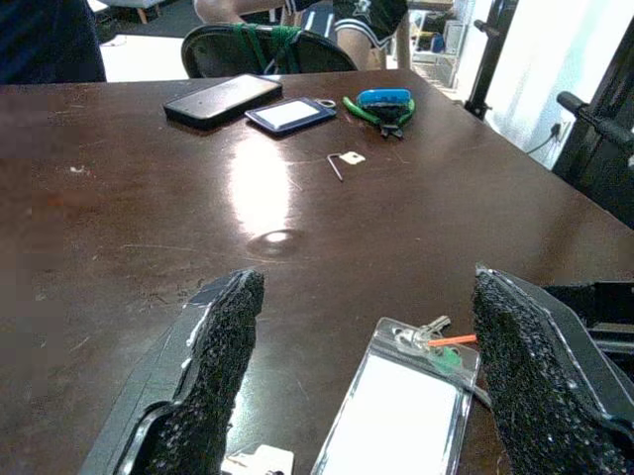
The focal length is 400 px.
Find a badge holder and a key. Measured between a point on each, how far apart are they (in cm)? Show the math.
Badge holder: pixel (392, 406), depth: about 22.4 cm
Key: pixel (422, 330), depth: about 26.8 cm
Gap across the image: about 4.2 cm
Depth gap = 26.8 - 22.4 = 4.4 cm
Total distance = sqrt(gap across the image^2 + depth gap^2) = sqrt(4.2^2 + 4.4^2) = 6.1 cm
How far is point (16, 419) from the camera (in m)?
0.212
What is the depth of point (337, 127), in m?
0.526
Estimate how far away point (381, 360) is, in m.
0.248
